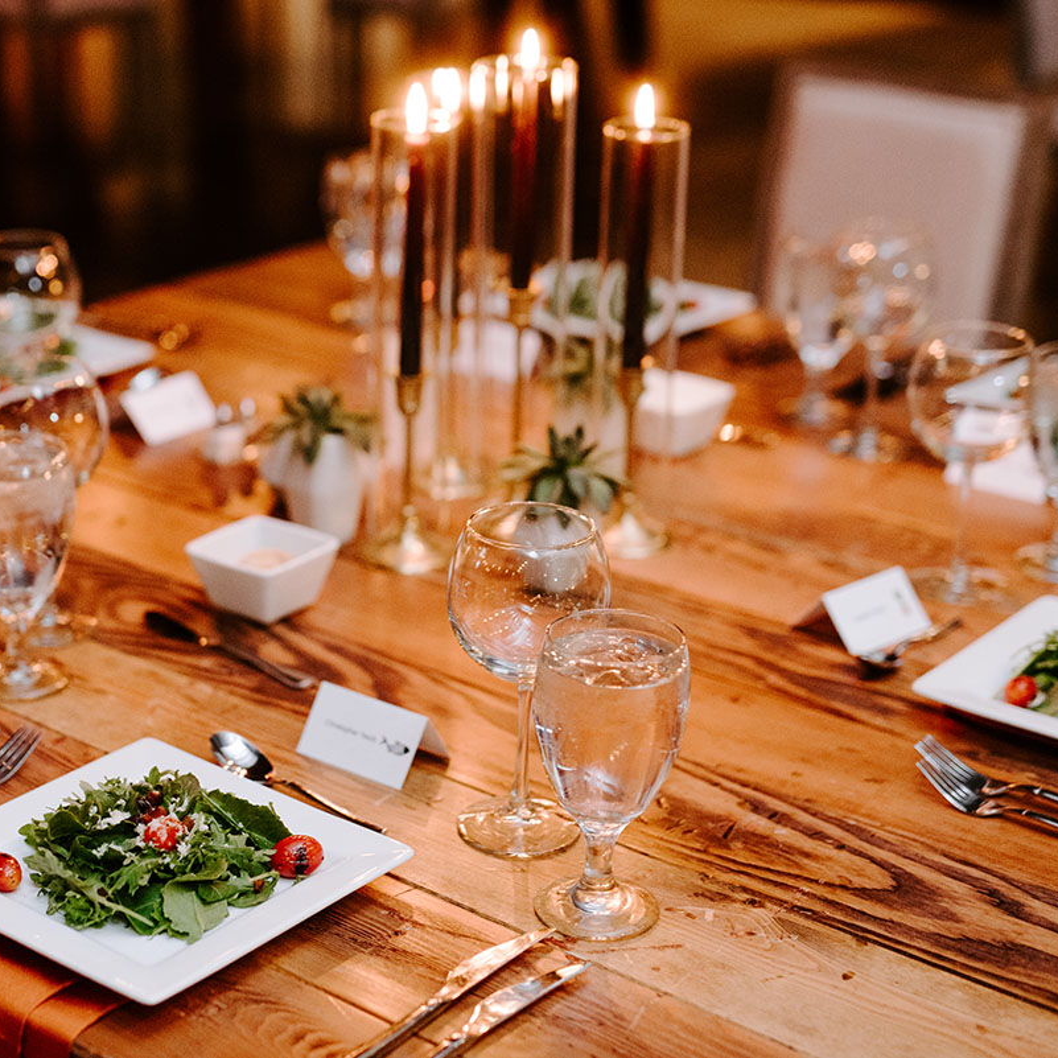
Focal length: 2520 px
### What's the actual width across the wine glass located at (509,638)?
1) 0.09 m 2) 0.34 m 3) 0.17 m
1) 0.09 m

### How long would a straight line from the white rectangular plate located at (119,943) to the wine glass located at (509,638) be?
1) 0.52 m 2) 0.98 m 3) 0.15 m 4) 0.28 m
4) 0.28 m

